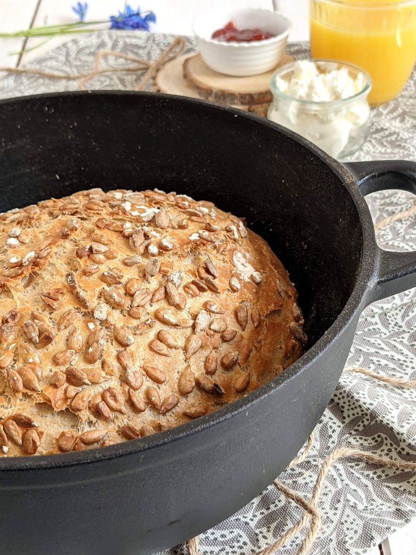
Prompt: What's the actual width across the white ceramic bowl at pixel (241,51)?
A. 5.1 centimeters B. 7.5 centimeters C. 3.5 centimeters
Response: B

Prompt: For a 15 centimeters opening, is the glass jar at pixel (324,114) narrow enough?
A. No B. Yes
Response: B

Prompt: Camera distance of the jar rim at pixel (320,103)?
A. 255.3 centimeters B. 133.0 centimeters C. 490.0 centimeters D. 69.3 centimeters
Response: D

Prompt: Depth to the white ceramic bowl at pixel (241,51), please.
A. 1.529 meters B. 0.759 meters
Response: B

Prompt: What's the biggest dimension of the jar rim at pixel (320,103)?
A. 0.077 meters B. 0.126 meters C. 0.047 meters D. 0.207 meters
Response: A

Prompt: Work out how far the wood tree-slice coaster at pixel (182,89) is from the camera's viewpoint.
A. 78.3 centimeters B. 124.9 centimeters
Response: A

